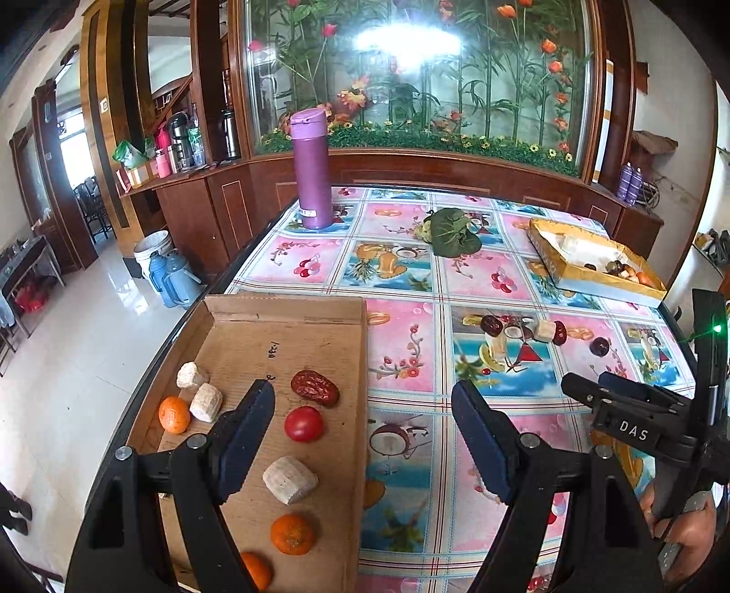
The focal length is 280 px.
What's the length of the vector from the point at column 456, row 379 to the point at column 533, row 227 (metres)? 0.370
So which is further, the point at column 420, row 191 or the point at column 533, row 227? point at column 420, row 191
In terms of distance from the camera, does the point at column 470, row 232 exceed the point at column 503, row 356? Yes.
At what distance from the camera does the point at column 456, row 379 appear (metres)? 0.267
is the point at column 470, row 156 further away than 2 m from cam No.
